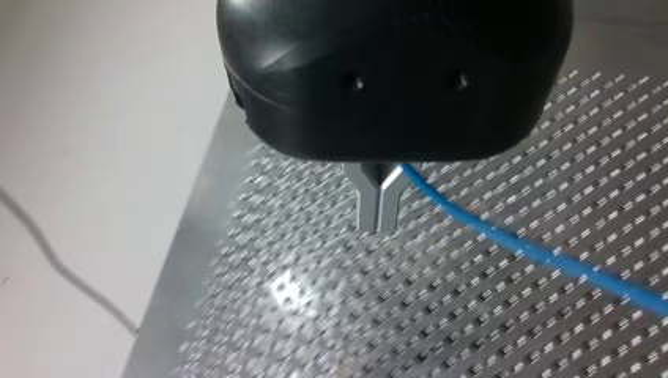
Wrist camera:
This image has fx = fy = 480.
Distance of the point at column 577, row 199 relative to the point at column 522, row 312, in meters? 0.110
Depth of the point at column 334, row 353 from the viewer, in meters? 0.397
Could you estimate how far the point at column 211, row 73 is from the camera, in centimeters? 55.2
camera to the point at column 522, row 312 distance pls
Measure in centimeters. 38.1
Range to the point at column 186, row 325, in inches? 17.0
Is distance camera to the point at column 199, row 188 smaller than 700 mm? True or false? true
